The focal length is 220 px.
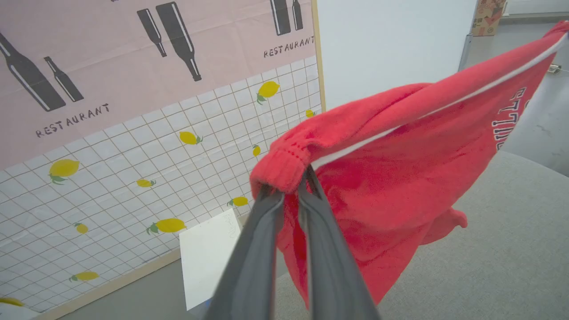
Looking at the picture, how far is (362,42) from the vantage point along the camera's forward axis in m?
0.975

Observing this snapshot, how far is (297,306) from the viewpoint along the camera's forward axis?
391 millimetres

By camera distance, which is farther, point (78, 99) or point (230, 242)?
point (230, 242)

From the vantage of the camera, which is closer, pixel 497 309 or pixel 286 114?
pixel 497 309

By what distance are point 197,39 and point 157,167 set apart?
38.5 centimetres

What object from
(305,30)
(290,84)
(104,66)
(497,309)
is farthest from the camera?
(290,84)

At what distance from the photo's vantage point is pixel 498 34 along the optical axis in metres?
2.387

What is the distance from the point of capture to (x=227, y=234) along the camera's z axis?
785mm

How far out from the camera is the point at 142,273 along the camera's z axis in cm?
84.2

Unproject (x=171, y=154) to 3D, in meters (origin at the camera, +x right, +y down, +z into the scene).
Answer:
(-0.337, 0.008, 0.650)

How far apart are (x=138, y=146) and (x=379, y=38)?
3.544 ft

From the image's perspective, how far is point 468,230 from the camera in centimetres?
43.2

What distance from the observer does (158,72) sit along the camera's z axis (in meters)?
0.531

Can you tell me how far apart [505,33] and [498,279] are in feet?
11.120

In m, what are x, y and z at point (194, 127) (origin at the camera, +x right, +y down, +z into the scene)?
(-0.263, -0.071, 0.642)

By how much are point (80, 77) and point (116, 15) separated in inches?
6.28

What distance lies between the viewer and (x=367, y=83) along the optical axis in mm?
1111

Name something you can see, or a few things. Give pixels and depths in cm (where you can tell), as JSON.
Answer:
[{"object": "garment", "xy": [400, 169]}, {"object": "white sheet", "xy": [206, 262], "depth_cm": 71.6}]
